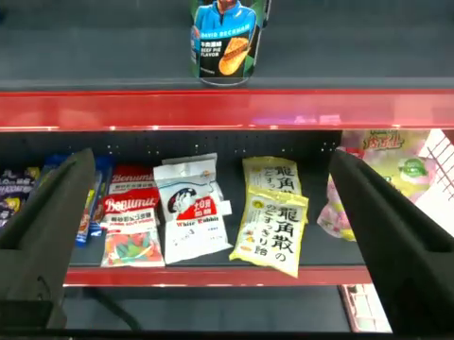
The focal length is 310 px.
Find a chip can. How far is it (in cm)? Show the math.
Location: (227, 19)
Opposite edges: (191, 42), (258, 42)
Apparent span = 258 − 191 = 67 px
Real span ≈ 6.1 cm
Depth = focal length × real span ÷ apparent span = 310 × 6.1 ÷ 67 = 28.2 cm
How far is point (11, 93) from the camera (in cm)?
31.1
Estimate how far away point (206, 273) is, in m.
0.616
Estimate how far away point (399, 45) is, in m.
0.365
